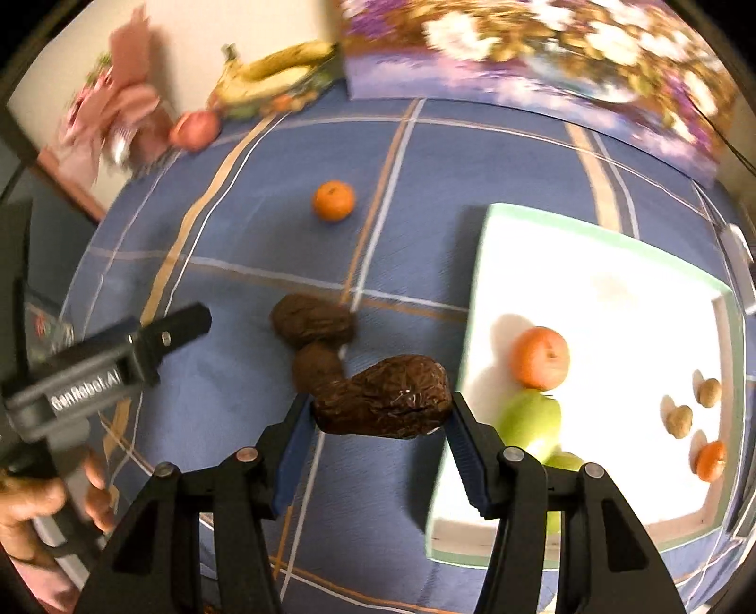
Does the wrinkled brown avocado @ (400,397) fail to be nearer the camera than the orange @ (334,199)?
no
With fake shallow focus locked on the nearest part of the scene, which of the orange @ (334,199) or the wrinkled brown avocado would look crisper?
the wrinkled brown avocado
